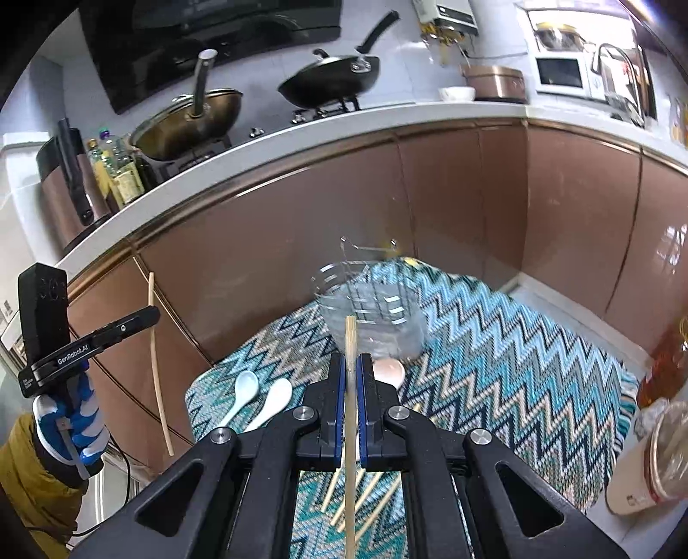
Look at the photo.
distance from camera to the surface at [442, 453] (meters): 0.06
the surface at [278, 378] depth from viewpoint (meters): 0.41
the surface at [192, 117] depth estimate (meters): 0.41
